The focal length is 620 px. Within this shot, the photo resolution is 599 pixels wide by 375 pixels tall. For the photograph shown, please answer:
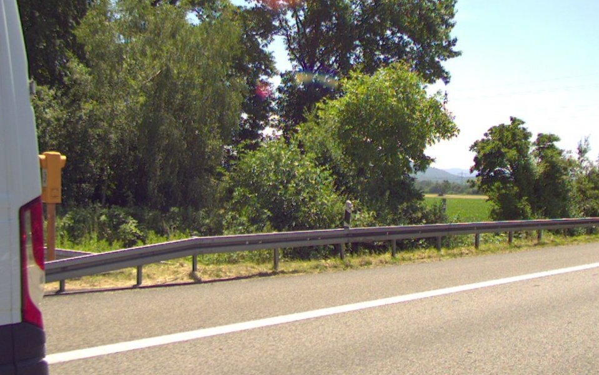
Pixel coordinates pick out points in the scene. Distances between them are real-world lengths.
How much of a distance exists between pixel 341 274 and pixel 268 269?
141 centimetres

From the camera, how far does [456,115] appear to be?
2271cm

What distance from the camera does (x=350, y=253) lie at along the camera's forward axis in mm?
15072

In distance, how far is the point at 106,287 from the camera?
31.3 feet

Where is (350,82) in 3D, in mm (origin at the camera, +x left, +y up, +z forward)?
(-1710, 3454, 21391)

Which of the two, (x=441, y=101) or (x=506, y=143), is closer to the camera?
(x=441, y=101)

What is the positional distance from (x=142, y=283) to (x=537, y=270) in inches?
300

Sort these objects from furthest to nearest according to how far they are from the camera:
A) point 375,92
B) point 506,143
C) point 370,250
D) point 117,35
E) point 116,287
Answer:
point 506,143
point 375,92
point 370,250
point 116,287
point 117,35

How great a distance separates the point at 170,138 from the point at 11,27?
2481 cm

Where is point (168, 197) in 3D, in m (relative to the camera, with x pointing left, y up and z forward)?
(6.24, -0.43, 28.96)

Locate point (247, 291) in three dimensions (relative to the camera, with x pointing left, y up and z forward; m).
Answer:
(0.81, -1.54, 9.47)

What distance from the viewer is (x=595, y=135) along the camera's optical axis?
32.0 m

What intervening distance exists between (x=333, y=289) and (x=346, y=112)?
12469 mm

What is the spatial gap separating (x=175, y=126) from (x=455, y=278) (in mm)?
17934

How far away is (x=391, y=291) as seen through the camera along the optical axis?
9.67m

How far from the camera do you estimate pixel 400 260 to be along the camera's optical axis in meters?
14.3

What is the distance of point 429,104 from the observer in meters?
21.7

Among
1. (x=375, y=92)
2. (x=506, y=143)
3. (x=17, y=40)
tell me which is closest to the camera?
(x=17, y=40)

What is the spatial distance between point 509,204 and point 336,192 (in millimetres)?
10822

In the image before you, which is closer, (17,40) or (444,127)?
(17,40)

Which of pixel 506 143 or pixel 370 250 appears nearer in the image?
pixel 370 250

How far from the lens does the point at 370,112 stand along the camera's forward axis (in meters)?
20.6

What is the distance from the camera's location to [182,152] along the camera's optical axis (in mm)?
27565
